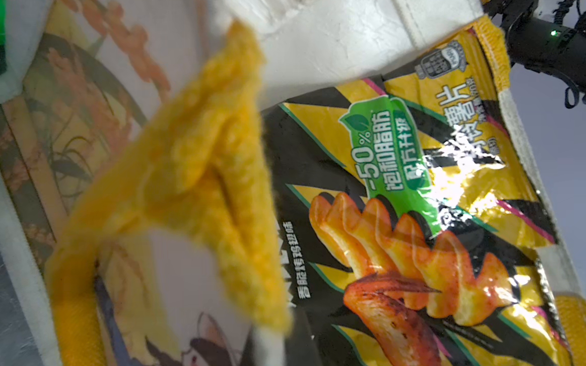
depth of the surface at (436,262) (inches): 7.4
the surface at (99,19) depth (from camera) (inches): 3.6
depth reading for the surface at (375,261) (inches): 7.5
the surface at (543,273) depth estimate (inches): 7.3
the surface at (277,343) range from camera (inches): 3.1
